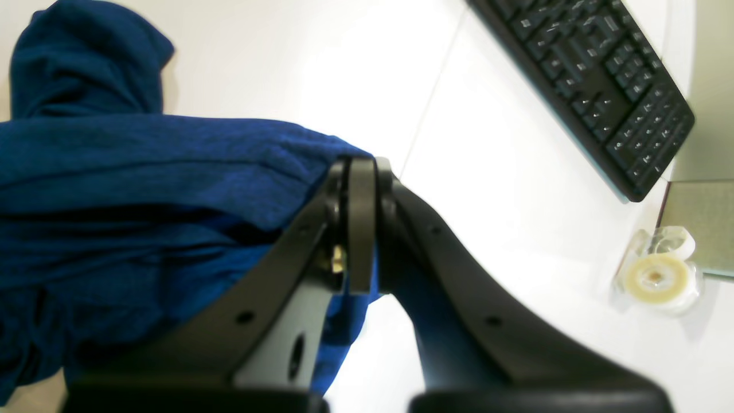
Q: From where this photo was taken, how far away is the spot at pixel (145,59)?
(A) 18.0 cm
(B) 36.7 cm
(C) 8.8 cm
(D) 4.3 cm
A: (A)
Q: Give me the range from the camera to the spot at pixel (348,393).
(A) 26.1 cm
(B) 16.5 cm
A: (A)
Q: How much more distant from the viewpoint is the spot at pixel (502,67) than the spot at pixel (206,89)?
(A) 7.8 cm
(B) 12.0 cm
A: (A)
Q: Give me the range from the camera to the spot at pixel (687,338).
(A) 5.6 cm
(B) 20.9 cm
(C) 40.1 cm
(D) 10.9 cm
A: (C)
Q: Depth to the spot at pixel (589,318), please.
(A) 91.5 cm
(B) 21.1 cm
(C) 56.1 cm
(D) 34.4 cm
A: (D)
